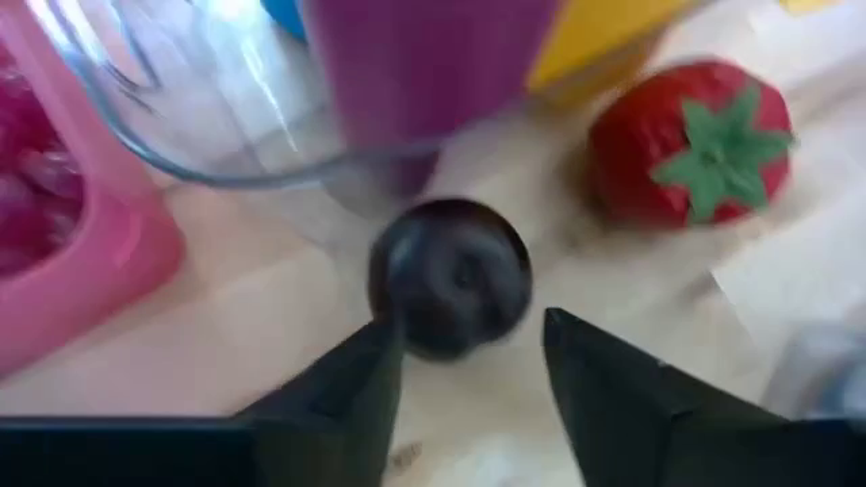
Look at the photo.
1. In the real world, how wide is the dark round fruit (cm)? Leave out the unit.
5.3
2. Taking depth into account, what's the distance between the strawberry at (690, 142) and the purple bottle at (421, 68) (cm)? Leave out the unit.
9.4
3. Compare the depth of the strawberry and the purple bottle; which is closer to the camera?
purple bottle
